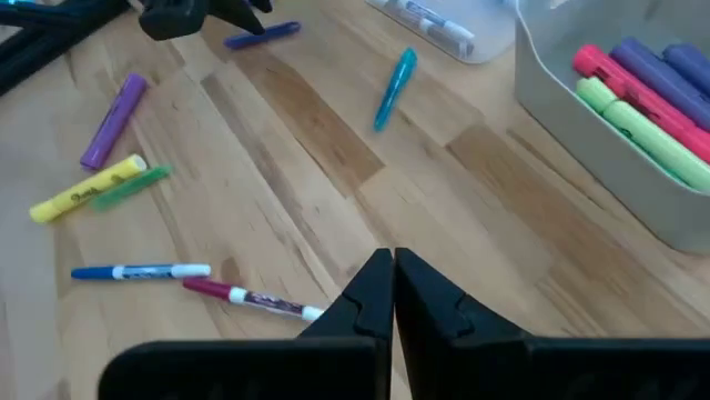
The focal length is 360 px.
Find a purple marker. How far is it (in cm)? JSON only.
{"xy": [94, 156], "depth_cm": 36.8}
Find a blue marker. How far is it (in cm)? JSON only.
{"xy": [405, 68], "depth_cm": 32.1}
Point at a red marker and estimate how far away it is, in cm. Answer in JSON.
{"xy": [592, 62], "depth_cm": 26.5}
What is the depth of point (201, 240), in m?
0.31
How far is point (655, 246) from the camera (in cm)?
22.4
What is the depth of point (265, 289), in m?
0.28
